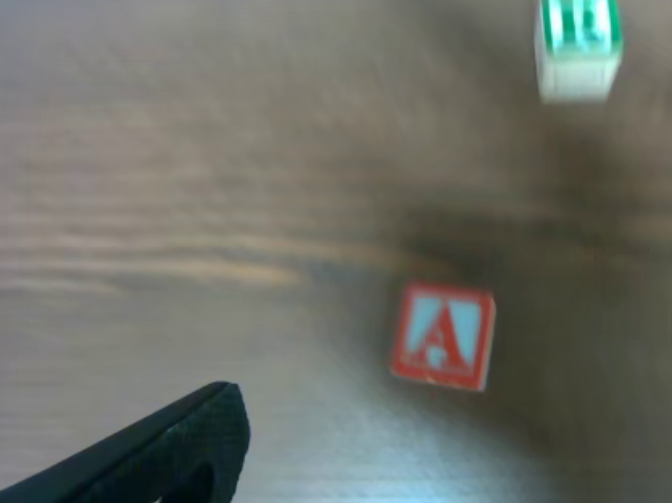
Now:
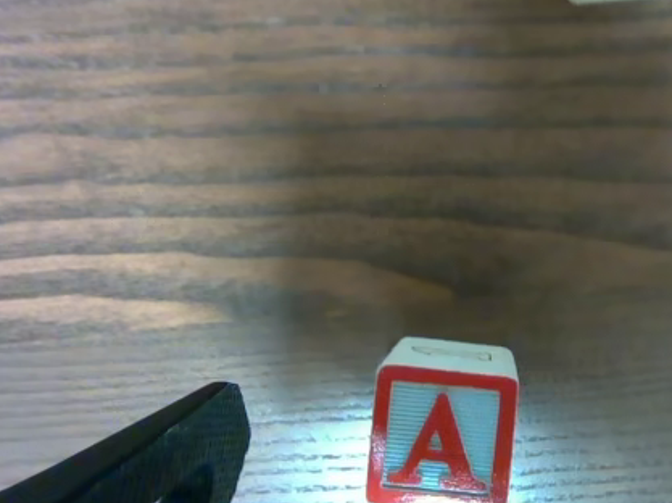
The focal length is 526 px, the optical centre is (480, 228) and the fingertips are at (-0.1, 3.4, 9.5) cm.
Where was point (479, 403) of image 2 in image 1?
[467, 312]
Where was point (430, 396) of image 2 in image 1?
[437, 305]
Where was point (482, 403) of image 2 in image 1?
[469, 312]
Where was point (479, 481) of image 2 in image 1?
[466, 365]
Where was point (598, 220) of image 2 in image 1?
[556, 227]
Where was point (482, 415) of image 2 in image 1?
[469, 320]
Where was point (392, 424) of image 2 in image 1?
[412, 321]
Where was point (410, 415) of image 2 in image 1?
[424, 315]
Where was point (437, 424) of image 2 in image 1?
[440, 323]
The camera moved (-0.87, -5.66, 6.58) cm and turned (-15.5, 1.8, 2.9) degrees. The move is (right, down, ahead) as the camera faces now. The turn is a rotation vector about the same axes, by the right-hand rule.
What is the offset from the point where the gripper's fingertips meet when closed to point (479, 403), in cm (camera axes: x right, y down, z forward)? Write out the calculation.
Match in image 1: (467, 312)
Lens distortion: small
Without the rotation = (467, 312) rotated by (15.5, -1.8, -2.9) degrees = (451, 170)
Parallax in y = 170 − 403 = -233 px
Pixels from centre = 170 − 228 = -58 px
Depth = (focal length × move down − pixels from centre × move ahead) ÷ parallax = (526 × (-5.66) − (-58) × 6.58) ÷ (-233) = (-2977.16 − (-381.64)) ÷ (-233) = -2595.52 ÷ (-233) = 11.1 cm
Right of the camera = (x − centre x) × depth ÷ focal length = (479 − 480) × 11.1 ÷ 526 = 0.0 cm
Down from the camera = (y − centre y) × depth ÷ focal length = (403 − 228) × 11.1 ÷ 526 = 3.7 cm
Offset = (right, down, depth) − fingertips = (0.0, 3.7, 11.1) − (-0.1, 3.4, 9.5) = (0.1, 0.3, 1.6) cm
Between the fingers? maybe
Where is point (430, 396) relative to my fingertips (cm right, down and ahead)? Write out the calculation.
Match in image 1: (437, 305)
Lens distortion: small
Without the rotation = (437, 305) rotated by (15.5, -1.8, -2.9) degrees = (421, 164)
Parallax in y = 164 − 396 = -232 px
Pixels from centre = 164 − 228 = -64 px
Depth = (focal length × move down − pixels from centre × move ahead) ÷ parallax = (526 × (-5.66) − (-64) × 6.58) ÷ (-232) = (-2977.16 − (-421.12)) ÷ (-232) = -2556.04 ÷ (-232) = 11.0 cm
Right of the camera = (x − centre x) × depth ÷ focal length = (430 − 480) × 11.0 ÷ 526 = -1.0 cm
Down from the camera = (y − centre y) × depth ÷ focal length = (396 − 228) × 11.0 ÷ 526 = 3.5 cm
Offset = (right, down, depth) − fingertips = (-1.0, 3.5, 11.0) − (-0.1, 3.4, 9.5) = (-0.9, 0.1, 1.5) cm
Between the fingers? maybe
